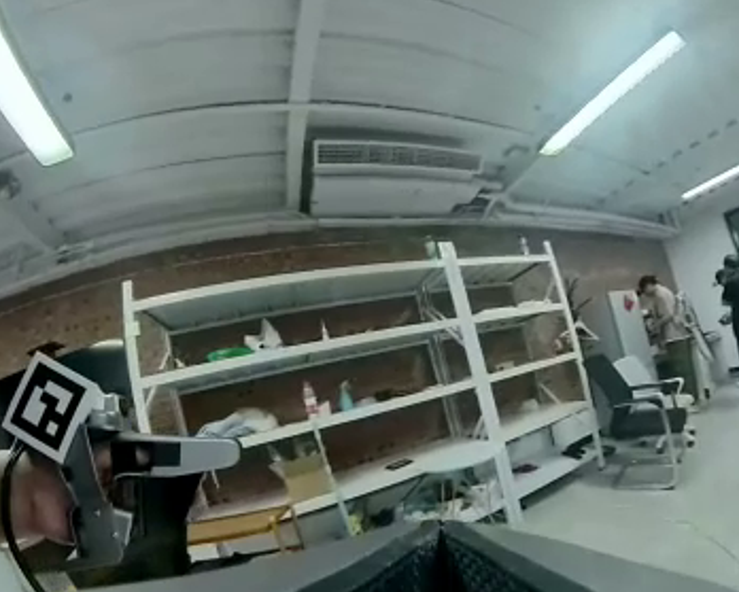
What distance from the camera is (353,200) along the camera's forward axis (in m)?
2.58

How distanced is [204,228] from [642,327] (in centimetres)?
407.5

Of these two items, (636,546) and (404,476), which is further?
(404,476)

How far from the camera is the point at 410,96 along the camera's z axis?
2077 mm

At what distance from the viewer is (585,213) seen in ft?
10.26

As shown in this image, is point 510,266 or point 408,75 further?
point 510,266

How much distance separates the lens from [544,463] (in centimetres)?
206.3

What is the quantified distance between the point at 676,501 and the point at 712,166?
4.18m

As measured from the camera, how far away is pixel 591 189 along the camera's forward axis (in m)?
3.36

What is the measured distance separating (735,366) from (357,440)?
18.225 ft

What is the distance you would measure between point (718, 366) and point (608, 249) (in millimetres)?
2606

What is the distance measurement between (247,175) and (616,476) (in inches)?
144.63

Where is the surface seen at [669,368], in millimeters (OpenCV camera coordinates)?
(3342, 661, 2559)

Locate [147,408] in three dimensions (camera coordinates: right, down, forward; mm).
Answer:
(-1260, 553, 1618)

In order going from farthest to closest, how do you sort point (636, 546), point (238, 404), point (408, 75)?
point (238, 404) → point (408, 75) → point (636, 546)

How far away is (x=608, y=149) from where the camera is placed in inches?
104.00

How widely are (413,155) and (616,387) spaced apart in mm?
2234

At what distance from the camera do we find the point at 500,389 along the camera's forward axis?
2.62 meters

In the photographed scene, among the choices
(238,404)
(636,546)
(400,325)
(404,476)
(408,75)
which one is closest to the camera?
(636,546)

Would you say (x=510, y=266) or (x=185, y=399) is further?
(x=510, y=266)

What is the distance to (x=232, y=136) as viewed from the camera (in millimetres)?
2135

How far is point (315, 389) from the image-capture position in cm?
234.7

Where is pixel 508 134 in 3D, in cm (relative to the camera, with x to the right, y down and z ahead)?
(105.4, -136.1, 241.1)
